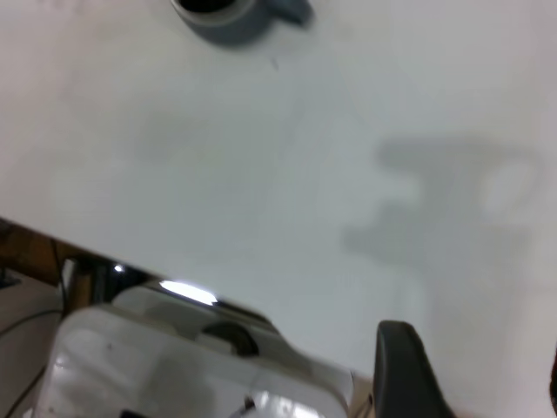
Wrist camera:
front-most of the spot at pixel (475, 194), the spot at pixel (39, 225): the spot at pixel (475, 194)
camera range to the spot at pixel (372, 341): 52.7 cm
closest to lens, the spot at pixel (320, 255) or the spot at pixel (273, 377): the spot at pixel (320, 255)
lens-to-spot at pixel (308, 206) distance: 52.9 cm
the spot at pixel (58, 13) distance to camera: 56.2 cm
